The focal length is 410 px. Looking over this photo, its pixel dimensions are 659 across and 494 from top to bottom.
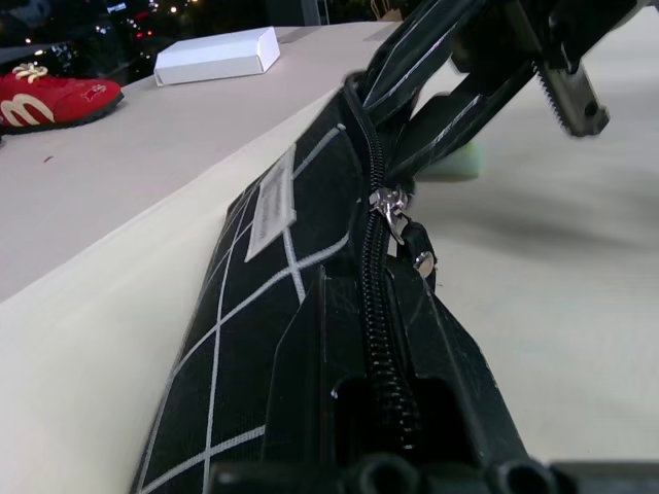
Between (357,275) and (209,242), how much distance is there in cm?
18.8

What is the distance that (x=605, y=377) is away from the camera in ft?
0.466

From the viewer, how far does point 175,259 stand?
0.800ft

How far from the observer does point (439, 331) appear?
7.0 cm

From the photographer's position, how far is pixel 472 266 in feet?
0.637

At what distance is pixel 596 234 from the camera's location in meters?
0.196

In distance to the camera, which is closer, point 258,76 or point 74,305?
point 74,305

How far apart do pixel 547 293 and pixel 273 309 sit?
0.122 metres

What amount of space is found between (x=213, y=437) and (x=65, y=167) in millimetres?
404

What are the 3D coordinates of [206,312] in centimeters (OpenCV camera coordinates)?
(-4.6, 2.5, 15.4)

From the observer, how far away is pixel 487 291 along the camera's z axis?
180 millimetres

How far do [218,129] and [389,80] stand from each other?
12.85 inches

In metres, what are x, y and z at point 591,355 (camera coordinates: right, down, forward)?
(0.098, 0.040, 0.149)

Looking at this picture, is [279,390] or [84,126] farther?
[84,126]

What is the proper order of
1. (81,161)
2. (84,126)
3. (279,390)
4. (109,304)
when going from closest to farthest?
(279,390)
(109,304)
(81,161)
(84,126)

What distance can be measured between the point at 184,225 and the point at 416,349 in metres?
0.237

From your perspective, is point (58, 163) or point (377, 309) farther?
point (58, 163)

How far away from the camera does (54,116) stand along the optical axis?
0.506 m

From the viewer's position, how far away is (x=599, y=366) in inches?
5.72

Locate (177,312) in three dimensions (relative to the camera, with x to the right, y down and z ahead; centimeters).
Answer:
(-7.7, 3.3, 20.6)

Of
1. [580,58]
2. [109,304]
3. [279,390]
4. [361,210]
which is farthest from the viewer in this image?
[109,304]

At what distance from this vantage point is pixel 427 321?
0.234ft

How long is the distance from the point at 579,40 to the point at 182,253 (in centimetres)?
21.9
